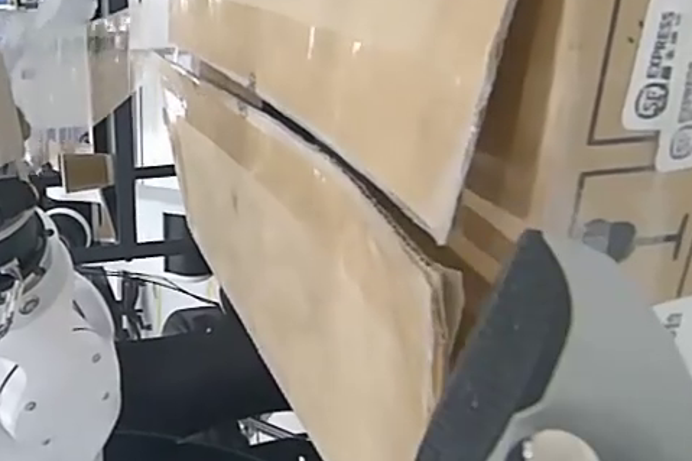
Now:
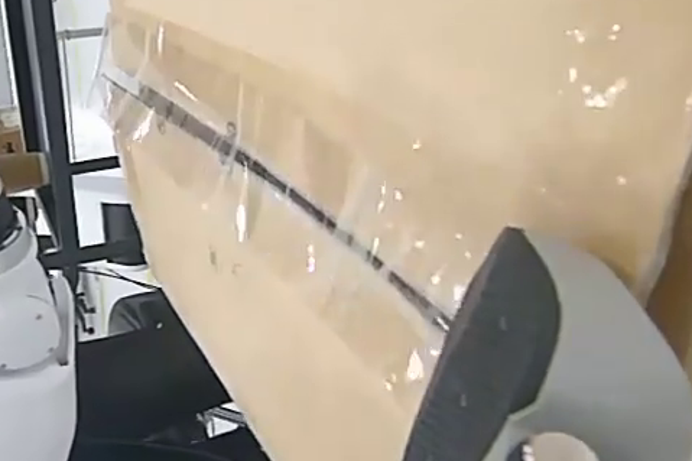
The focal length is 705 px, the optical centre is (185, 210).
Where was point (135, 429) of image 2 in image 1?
[175, 427]
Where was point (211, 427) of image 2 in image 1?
[253, 436]
